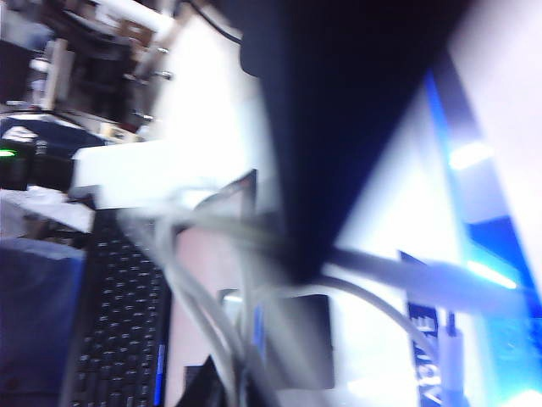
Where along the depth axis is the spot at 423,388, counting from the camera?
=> It's about 289 mm away.
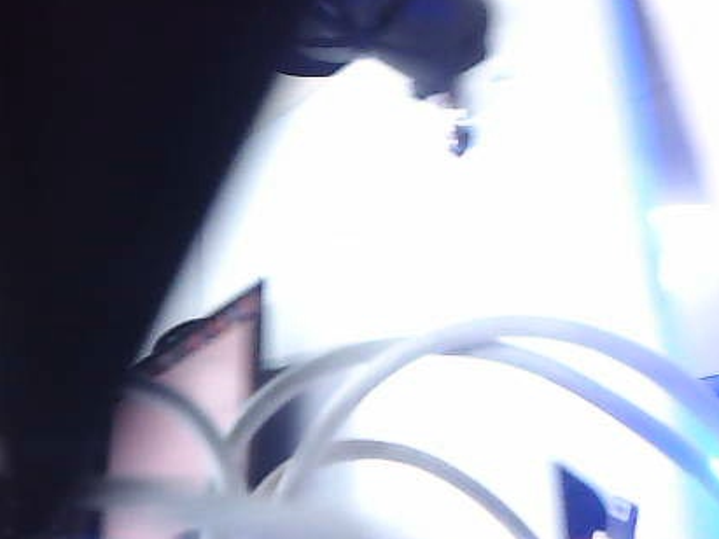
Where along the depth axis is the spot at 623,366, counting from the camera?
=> It's about 316 mm away.
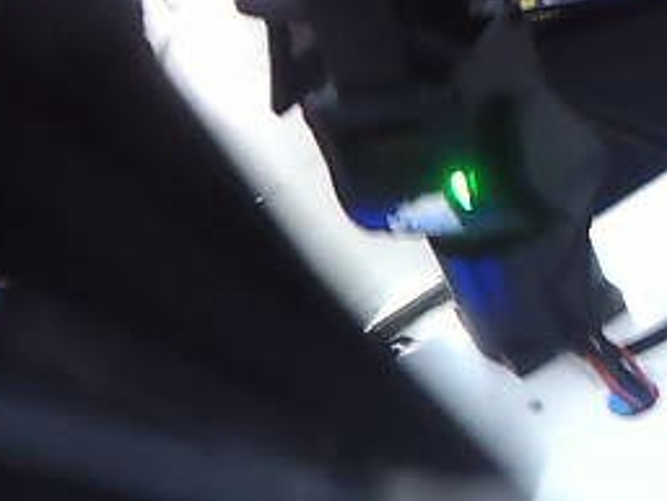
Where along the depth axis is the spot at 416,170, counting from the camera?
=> It's about 406 mm away.
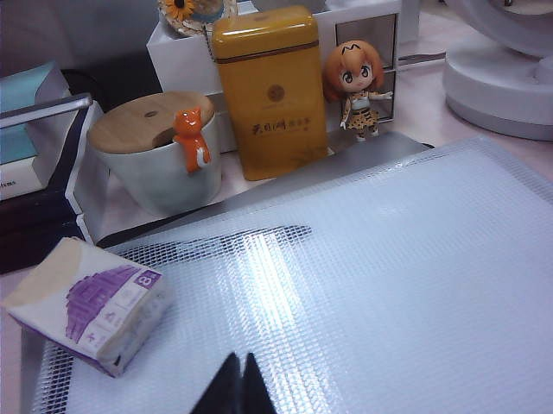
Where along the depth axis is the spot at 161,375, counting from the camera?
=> It's about 199 mm away.
